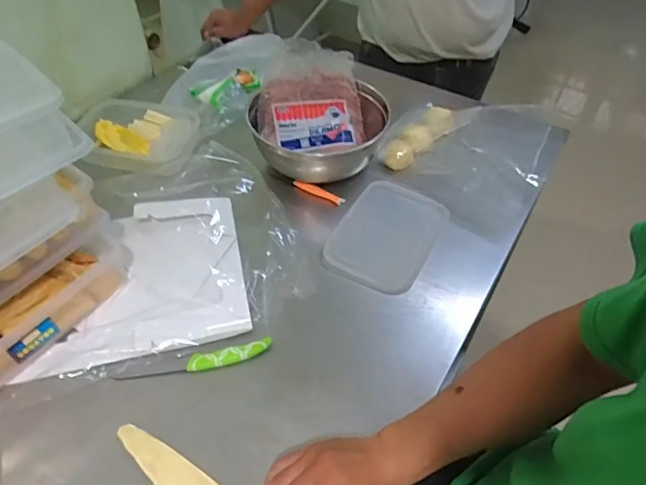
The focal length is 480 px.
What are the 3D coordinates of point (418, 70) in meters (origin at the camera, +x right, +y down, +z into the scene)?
(0.258, -0.462, 1.281)

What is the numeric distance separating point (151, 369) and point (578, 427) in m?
0.46

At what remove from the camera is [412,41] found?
1.19 m

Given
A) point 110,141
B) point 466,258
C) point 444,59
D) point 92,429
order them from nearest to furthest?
1. point 92,429
2. point 466,258
3. point 110,141
4. point 444,59

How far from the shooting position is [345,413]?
21.70 inches

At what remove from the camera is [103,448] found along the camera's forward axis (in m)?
0.51

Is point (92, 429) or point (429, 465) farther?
point (92, 429)

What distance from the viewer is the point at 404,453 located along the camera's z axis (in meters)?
0.43

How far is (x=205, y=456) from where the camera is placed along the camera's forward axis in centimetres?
50.9

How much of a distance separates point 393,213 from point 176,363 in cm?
39.4

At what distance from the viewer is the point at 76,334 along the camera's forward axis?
601 mm

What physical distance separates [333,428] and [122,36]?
2.980ft

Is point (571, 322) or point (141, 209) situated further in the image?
point (141, 209)

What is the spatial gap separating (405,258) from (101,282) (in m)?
0.42

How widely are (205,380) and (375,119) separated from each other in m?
0.53

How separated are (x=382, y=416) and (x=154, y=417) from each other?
260 mm

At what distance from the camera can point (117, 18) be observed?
973 mm

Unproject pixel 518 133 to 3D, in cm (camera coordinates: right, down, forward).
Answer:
(31.7, -17.6, 77.0)

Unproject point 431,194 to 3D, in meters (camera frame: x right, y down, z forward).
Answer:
(0.177, -0.079, 0.781)

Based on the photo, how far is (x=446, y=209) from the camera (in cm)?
76.3

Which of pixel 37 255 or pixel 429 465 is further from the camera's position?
pixel 37 255

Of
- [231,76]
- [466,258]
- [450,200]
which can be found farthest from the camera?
[231,76]

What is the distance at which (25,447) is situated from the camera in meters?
0.51
